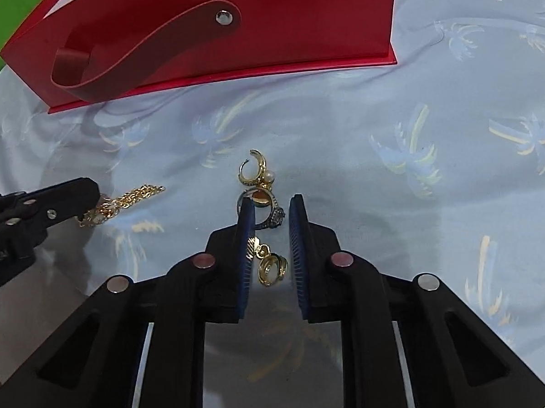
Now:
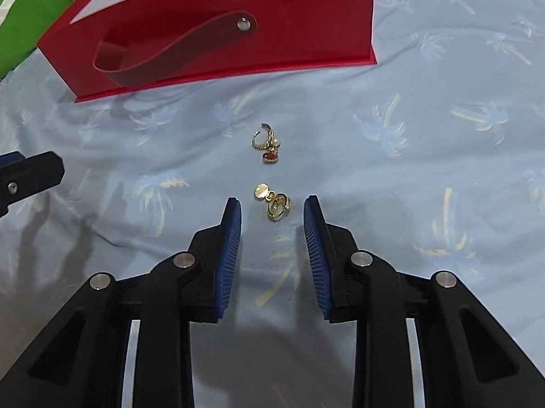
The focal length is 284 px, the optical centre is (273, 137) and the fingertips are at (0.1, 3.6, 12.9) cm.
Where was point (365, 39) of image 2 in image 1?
[383, 30]
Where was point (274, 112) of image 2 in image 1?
[267, 131]
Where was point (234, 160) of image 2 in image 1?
[217, 199]
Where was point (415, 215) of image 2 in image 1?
[446, 273]
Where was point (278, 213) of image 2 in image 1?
[271, 278]
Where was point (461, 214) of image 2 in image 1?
[498, 268]
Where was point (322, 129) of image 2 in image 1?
[330, 156]
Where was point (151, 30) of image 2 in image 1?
[113, 30]
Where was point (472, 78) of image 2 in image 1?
[509, 84]
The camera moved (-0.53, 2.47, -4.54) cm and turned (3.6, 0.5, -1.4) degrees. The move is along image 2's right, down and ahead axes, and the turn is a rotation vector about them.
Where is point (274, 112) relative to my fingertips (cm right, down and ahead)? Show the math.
In image 1: (267, 131)
Lens distortion: small
Without the rotation = (267, 131) rotated by (-3.6, -0.5, 1.4) degrees = (264, 149)
Shift in y = 149 - 112 = 37 px
Pixels from centre = 149 - 137 = 12 px
Depth = (focal length · move down - pixels from centre · move ahead) / shift = (284 · 2.47 - 12 · (-4.54)) / 37 = (701.48 - (-54.48)) / 37 = 755.96 / 37 = 20.4 cm
Right of the camera = (x - centre x) · depth / focal length = (274 - 273) · 20.4 / 284 = 0.1 cm
Down from the camera = (y - centre y) · depth / focal length = (112 - 137) · 20.4 / 284 = -1.8 cm
From the fingertips = (right, down, depth) - fingertips = (0.1, -1.8, 20.4) - (0.1, 3.6, 12.9) = (0.0, -5.4, 7.5) cm
Between the fingers? no
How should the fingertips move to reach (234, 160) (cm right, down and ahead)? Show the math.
In image 1: (217, 199)
Lens distortion: small
Without the rotation = (217, 199) rotated by (-3.6, -0.5, 1.4) degrees = (212, 217)
Shift in y = 217 - 160 = 57 px
Pixels from centre = 217 - 137 = 80 px
Depth = (focal length · move down - pixels from centre · move ahead) / shift = (284 · 2.47 - 80 · (-4.54)) / 57 = (701.48 - (-363.2)) / 57 = 1064.68 / 57 = 18.7 cm
Right of the camera = (x - centre x) · depth / focal length = (234 - 273) · 18.7 / 284 = -2.6 cm
Down from the camera = (y - centre y) · depth / focal length = (160 - 137) · 18.7 / 284 = 1.5 cm
From the fingertips = (right, down, depth) - fingertips = (-2.6, 1.5, 18.7) - (0.1, 3.6, 12.9) = (-2.7, -2.1, 5.8) cm
Between the fingers? no
